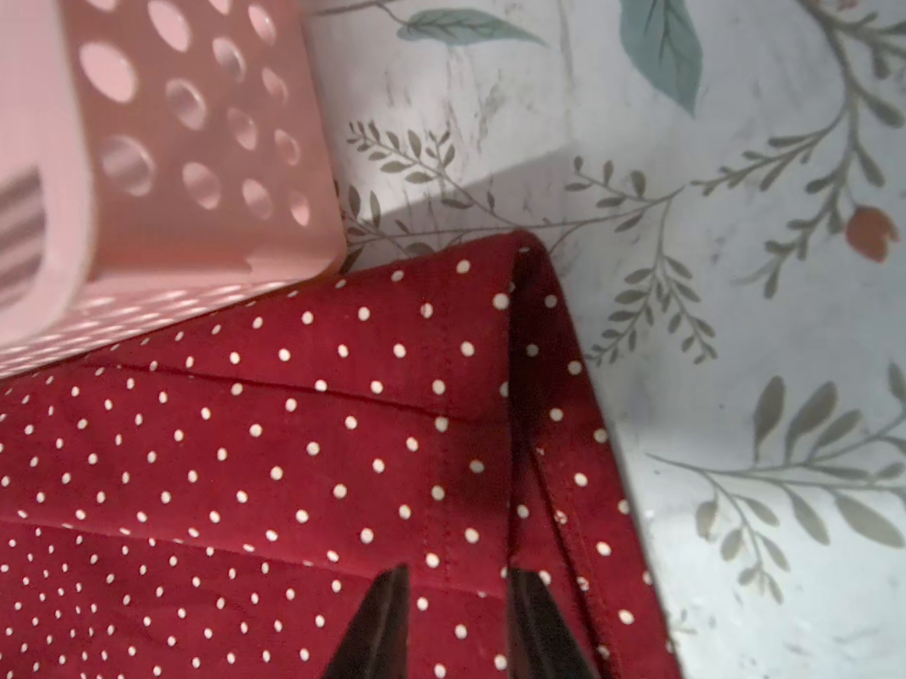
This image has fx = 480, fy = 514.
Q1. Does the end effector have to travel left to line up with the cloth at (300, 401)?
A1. yes

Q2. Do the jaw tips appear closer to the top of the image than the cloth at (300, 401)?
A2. no

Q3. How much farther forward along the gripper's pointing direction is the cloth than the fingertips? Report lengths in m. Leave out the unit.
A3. 0.049

